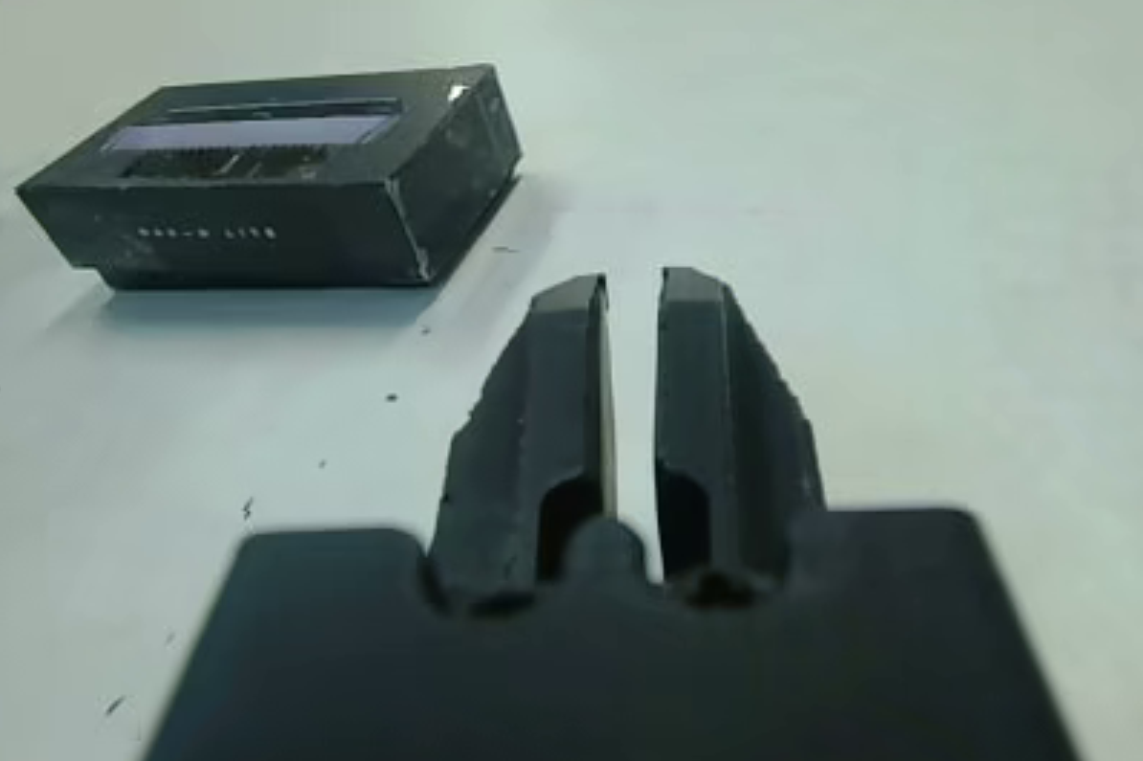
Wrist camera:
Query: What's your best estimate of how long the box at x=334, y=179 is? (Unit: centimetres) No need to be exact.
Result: 12
